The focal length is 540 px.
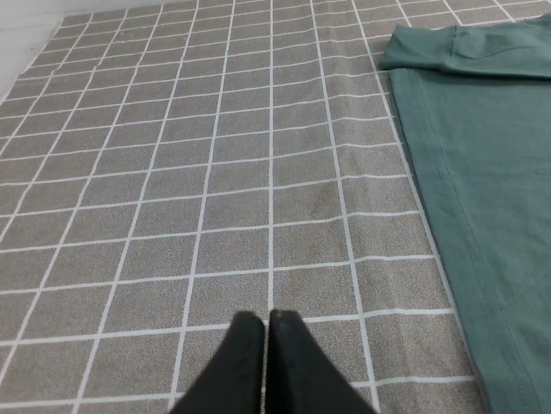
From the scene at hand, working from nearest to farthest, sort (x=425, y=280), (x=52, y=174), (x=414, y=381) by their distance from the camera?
(x=414, y=381), (x=425, y=280), (x=52, y=174)

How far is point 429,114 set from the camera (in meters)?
0.43

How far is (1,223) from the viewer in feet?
1.27

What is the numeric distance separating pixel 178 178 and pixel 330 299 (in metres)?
0.17

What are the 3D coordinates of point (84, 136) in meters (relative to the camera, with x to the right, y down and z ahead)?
(-0.168, -0.062, 0.470)

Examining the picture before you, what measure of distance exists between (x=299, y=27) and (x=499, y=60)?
0.720ft

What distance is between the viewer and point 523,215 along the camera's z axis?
32.9 centimetres

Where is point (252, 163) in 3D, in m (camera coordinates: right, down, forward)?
(-0.018, -0.033, 0.408)

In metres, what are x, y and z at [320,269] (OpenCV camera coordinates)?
(0.026, 0.037, 0.314)

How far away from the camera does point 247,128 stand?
0.45m

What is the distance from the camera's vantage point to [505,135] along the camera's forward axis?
39.4 centimetres

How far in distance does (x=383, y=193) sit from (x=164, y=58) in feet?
1.08

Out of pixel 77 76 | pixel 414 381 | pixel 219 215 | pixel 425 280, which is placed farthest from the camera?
pixel 77 76

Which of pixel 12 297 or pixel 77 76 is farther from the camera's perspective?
pixel 77 76

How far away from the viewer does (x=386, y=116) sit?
43.6 centimetres

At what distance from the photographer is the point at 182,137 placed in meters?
0.45

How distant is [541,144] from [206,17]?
17.00 inches

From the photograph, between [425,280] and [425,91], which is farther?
[425,91]

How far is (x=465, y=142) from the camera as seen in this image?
39.4 centimetres

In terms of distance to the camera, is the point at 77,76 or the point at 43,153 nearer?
the point at 43,153

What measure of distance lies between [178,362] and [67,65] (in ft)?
1.45

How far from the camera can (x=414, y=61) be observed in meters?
0.48

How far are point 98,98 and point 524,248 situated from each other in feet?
1.32
